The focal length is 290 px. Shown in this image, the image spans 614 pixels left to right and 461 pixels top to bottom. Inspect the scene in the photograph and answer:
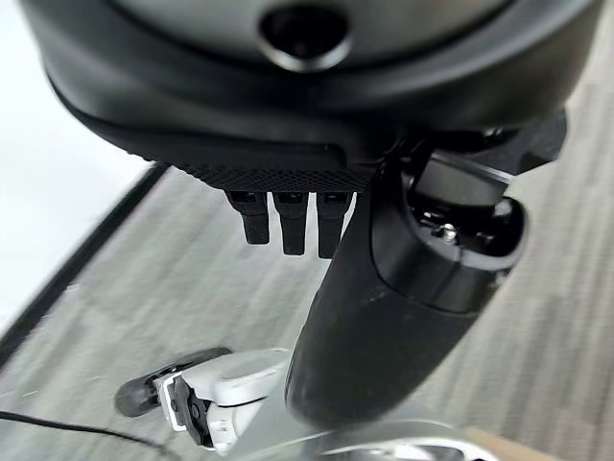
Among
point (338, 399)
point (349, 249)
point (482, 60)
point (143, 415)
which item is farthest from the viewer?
point (143, 415)

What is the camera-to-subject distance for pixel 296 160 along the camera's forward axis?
61 millimetres

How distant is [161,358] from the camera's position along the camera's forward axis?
535 mm

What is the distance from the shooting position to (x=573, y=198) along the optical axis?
0.728m

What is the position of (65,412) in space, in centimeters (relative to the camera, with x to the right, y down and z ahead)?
(-44.1, 29.5, 49.5)

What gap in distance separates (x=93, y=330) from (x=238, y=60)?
65.9 centimetres

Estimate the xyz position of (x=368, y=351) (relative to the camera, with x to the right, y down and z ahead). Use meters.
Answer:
(0.013, 0.029, 0.077)

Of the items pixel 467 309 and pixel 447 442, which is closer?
pixel 467 309

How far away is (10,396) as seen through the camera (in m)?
0.488

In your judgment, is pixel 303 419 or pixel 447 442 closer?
pixel 303 419

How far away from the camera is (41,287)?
530 millimetres

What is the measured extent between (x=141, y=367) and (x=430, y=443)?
0.552m

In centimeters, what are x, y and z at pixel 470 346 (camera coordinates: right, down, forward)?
(30.1, 21.0, 58.5)

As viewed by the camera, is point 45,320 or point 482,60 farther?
point 45,320

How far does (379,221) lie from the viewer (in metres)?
0.061

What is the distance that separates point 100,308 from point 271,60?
657 mm

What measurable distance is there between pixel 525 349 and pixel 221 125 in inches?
29.17

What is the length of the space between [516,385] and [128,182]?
35.27 inches

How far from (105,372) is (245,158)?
0.638 metres

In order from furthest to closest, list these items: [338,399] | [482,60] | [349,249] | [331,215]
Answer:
[331,215] → [338,399] → [349,249] → [482,60]

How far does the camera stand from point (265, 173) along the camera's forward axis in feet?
0.244

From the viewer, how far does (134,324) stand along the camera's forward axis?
0.543 m

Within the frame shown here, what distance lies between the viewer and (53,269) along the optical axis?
546mm
